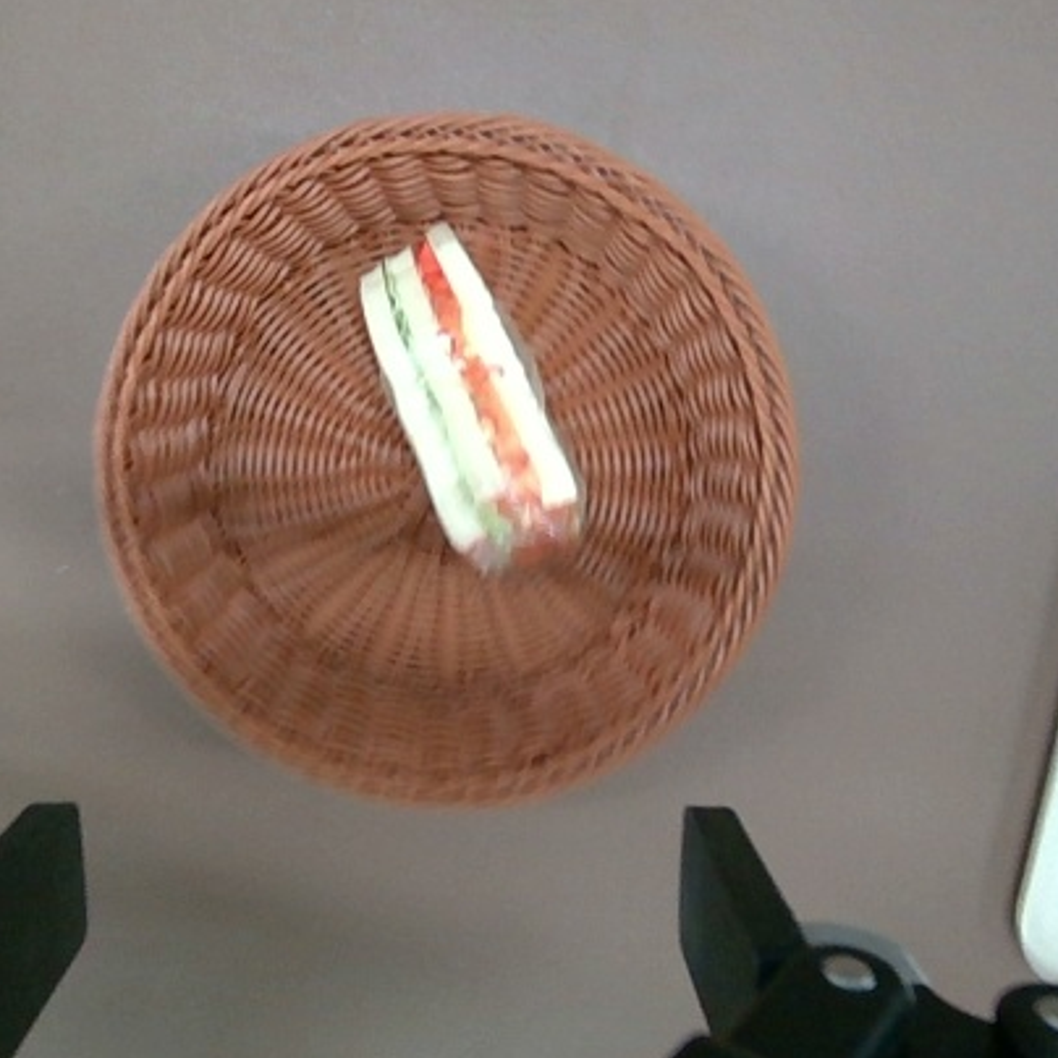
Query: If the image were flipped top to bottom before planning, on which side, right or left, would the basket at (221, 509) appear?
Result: Left.
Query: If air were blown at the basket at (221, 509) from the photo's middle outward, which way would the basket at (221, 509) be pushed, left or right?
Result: Left.
